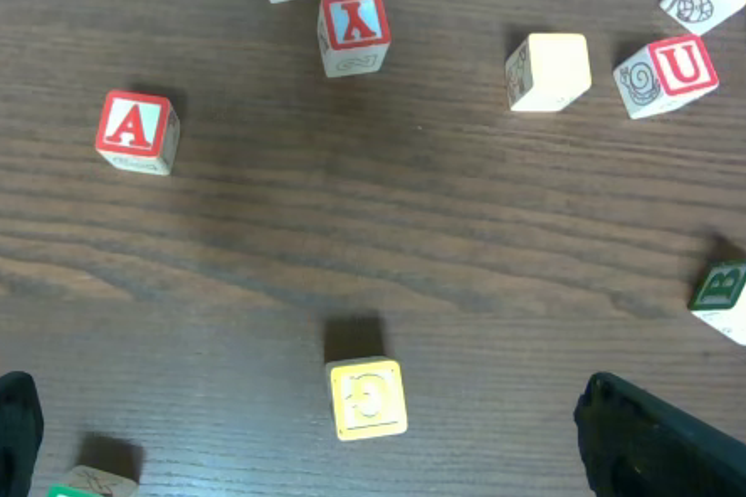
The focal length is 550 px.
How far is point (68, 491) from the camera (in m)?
0.218
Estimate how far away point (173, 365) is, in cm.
26.1
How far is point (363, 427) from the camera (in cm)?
23.1
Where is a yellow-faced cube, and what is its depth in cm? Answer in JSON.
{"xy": [365, 378], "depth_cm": 23.4}
